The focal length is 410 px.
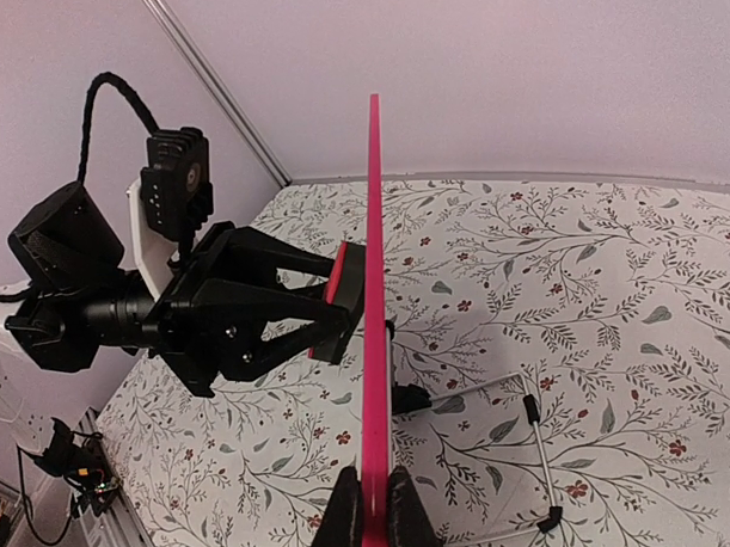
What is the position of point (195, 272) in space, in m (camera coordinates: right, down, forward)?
(-0.094, 0.000, 0.212)

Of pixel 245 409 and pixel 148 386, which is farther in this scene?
pixel 148 386

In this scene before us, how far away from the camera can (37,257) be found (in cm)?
19.8

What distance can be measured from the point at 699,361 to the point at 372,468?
1.151ft

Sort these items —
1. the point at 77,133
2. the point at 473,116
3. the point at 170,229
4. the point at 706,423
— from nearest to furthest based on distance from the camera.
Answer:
the point at 170,229 < the point at 706,423 < the point at 473,116 < the point at 77,133

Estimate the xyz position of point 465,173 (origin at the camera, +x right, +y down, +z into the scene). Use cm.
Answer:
(16.3, -16.3, 63.7)

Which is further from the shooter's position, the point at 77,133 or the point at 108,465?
the point at 77,133

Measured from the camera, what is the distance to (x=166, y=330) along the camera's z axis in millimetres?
200

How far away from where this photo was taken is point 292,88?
73.1cm

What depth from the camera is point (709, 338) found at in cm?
27.7

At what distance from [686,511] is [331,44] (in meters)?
0.742

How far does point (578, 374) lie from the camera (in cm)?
33.3

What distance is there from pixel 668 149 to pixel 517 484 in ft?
1.434

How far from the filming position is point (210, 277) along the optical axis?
209 mm

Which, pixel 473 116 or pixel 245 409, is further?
pixel 473 116

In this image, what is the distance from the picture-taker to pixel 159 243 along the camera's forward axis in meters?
0.201

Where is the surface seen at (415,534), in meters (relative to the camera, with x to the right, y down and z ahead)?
(0.009, 0.047, 0.063)

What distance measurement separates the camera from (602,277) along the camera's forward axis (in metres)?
0.384

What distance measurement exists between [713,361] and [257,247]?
0.385 meters

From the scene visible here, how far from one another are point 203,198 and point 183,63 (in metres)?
0.809

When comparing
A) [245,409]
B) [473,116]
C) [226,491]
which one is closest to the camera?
[226,491]

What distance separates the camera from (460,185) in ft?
2.033

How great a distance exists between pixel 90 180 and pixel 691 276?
0.991 meters
